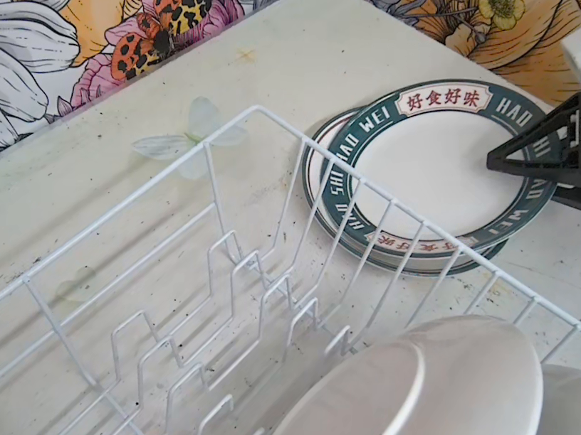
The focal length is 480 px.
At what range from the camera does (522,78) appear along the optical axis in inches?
26.06

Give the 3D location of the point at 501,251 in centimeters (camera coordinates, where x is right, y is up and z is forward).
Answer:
(19.3, -3.0, 45.3)

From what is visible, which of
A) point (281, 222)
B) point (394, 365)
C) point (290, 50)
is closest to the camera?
point (394, 365)

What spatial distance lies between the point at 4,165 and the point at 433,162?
16.66 inches

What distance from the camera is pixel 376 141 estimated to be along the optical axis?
0.496 metres

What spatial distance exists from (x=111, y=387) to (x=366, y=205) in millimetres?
266

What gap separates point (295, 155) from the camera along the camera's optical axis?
501 millimetres

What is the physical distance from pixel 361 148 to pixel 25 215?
0.323m

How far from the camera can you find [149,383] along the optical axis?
0.350m

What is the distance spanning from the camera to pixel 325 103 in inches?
21.75

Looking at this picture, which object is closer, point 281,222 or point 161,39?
point 281,222

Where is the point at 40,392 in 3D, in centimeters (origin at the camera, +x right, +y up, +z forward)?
(-18.6, -12.1, 33.8)

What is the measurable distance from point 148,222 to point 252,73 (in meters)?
0.227

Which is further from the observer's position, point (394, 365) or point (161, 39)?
point (161, 39)

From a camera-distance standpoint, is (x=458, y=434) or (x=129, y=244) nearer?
(x=458, y=434)

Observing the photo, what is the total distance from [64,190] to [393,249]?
31.0 cm

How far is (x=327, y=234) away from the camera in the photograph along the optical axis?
0.443 meters

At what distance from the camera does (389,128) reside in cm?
50.5

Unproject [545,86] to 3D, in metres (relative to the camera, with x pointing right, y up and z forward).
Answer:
(0.324, 0.155, 0.645)

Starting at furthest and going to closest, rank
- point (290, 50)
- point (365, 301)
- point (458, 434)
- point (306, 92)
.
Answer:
point (290, 50) > point (306, 92) > point (365, 301) > point (458, 434)

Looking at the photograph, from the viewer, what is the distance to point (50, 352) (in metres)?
0.356

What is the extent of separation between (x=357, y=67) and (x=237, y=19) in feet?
0.622

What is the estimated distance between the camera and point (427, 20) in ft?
2.332
